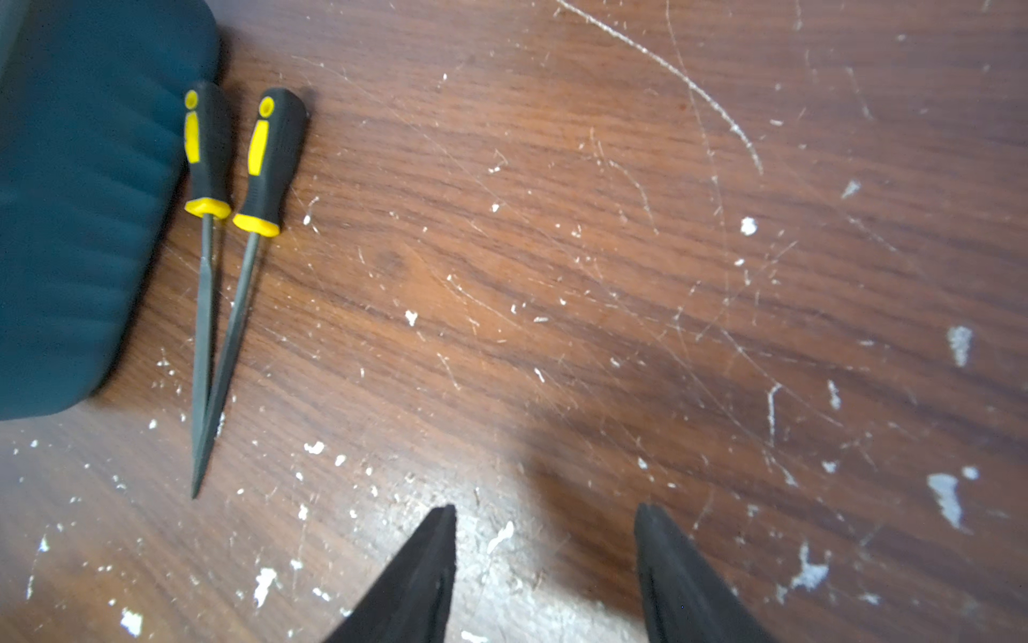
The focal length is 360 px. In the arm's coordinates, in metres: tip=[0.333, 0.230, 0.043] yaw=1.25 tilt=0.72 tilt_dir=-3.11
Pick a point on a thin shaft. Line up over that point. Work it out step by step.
Thin shaft: pixel (233, 336)
Spot straight below the gripper: (565, 506)
Error right in the picture ≈ -0.159 m
Error up in the picture ≈ 0.060 m
Picture right, in the arm's axes = (cos(yaw), sin(yaw)) = (cos(1.25), sin(1.25)) = (0.315, 0.949)
Picture up, in the arm's axes = (-sin(yaw), cos(yaw)) = (-0.949, 0.315)
Move = error right · picture right + error up · picture up = -0.159 · (0.315, 0.949) + 0.060 · (-0.949, 0.315) = (-0.107, -0.132) m
Goal = tip + move = (0.333, 0.230) + (-0.107, -0.132) = (0.226, 0.098) m
Distance to move = √((-0.107)² + (-0.132)²) = 0.170 m
Lined up before the move (within 0.02 m)? 0.170 ≥ 0.02, so no
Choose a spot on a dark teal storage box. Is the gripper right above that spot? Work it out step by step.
Dark teal storage box: pixel (101, 63)
Spot straight below the gripper: (565, 506)
Error right in the picture ≈ -0.185 m
Error up in the picture ≈ 0.161 m
Picture right, in the arm's axes = (cos(yaw), sin(yaw)) = (cos(1.25), sin(1.25)) = (0.315, 0.949)
Picture up, in the arm's axes = (-sin(yaw), cos(yaw)) = (-0.949, 0.315)
Move = error right · picture right + error up · picture up = -0.185 · (0.315, 0.949) + 0.161 · (-0.949, 0.315) = (-0.211, -0.125) m
Goal = tip + move = (0.333, 0.230) + (-0.211, -0.125) = (0.122, 0.105) m
Distance to move = √((-0.211)² + (-0.125)²) = 0.245 m
Lined up (within 0.02 m)? 0.245 ≥ 0.02, so no
